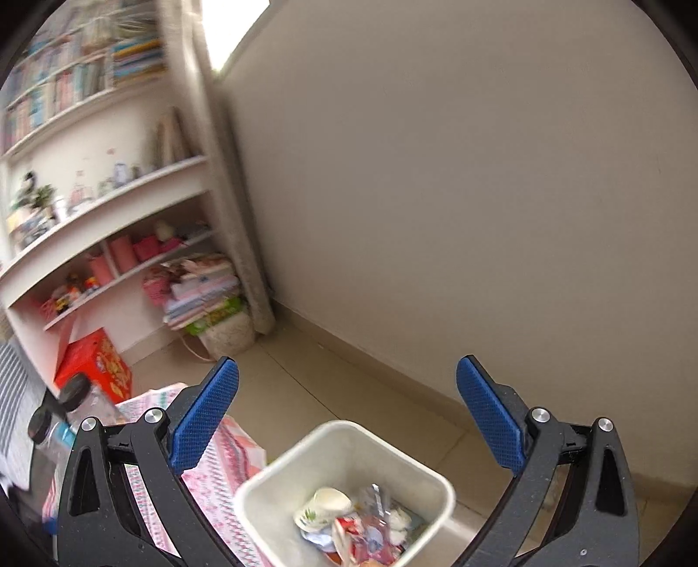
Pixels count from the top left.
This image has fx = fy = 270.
The z-distance from the camera to the curtain at (244, 244) is 89.1 centimeters.
The shelves at (149, 207) and pixel (395, 133) are 77.1 centimeters apart.
The distance from the camera to the bin at (345, 440) is 36.2 centimeters.
The distance from pixel (202, 210) to the curtain at (244, 244) is 36.9 centimeters.
